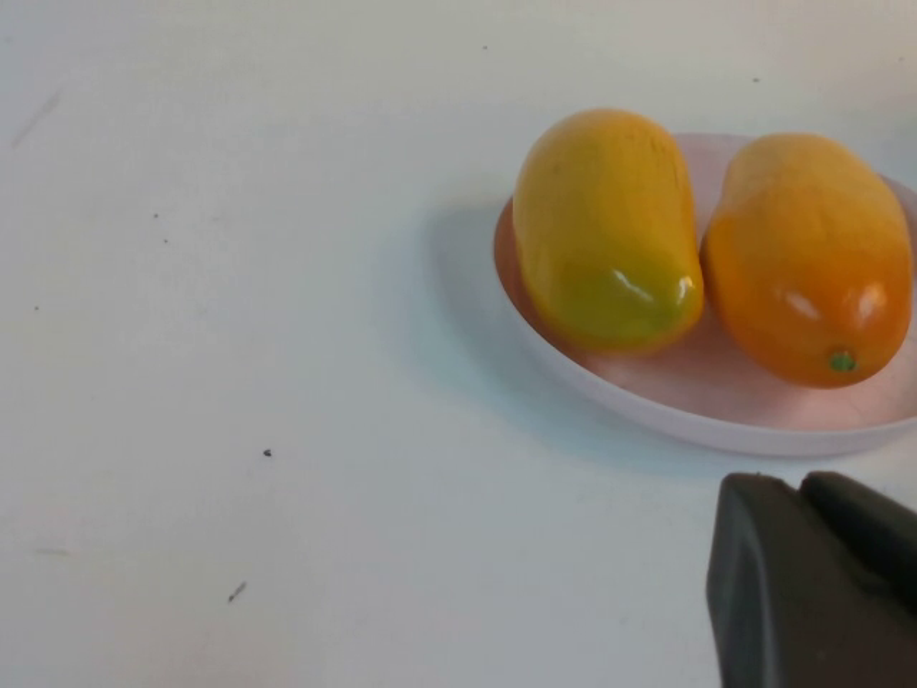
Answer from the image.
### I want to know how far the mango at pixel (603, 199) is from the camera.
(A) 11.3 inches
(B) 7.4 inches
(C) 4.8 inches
(A) 11.3 inches

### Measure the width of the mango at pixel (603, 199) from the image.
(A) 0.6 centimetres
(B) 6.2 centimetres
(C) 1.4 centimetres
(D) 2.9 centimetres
(B) 6.2 centimetres

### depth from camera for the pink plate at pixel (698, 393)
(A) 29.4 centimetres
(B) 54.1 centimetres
(A) 29.4 centimetres

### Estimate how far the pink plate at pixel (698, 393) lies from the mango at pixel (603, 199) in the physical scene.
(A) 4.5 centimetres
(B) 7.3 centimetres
(B) 7.3 centimetres

